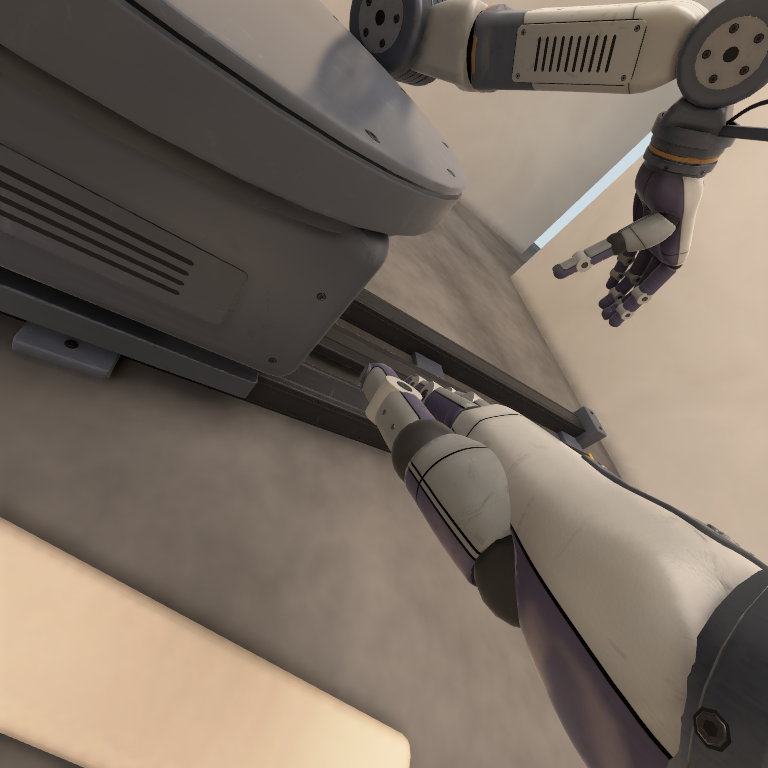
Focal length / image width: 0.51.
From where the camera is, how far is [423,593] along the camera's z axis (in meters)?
0.381

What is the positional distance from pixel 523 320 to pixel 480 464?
1.247 meters

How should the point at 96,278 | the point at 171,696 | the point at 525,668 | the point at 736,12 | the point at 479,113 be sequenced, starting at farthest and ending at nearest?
the point at 479,113
the point at 525,668
the point at 736,12
the point at 96,278
the point at 171,696

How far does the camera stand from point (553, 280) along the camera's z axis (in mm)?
1349

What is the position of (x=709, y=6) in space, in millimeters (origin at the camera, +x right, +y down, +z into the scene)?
(1141, -1323, 1417)

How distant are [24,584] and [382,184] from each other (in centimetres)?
26.3

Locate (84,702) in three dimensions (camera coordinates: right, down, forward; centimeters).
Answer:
(-14.1, 15.0, 19.0)

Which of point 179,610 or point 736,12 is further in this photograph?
point 736,12

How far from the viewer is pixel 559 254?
53.96 inches

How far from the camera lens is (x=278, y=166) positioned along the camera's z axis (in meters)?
0.159

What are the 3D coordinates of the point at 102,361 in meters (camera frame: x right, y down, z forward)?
(-0.213, -0.017, 0.305)

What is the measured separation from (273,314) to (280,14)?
0.164 meters

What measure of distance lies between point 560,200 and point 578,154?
0.195m

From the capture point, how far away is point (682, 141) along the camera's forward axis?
34.4 cm

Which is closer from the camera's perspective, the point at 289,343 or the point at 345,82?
the point at 345,82

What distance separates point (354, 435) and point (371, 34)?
433 millimetres

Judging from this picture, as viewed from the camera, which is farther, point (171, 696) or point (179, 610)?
point (179, 610)

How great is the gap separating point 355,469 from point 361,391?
0.275ft

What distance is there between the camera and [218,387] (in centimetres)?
33.1

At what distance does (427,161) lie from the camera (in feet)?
0.788

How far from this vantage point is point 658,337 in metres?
1.002

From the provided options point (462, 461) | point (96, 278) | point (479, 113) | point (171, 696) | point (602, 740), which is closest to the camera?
point (602, 740)

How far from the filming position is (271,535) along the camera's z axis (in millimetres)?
321
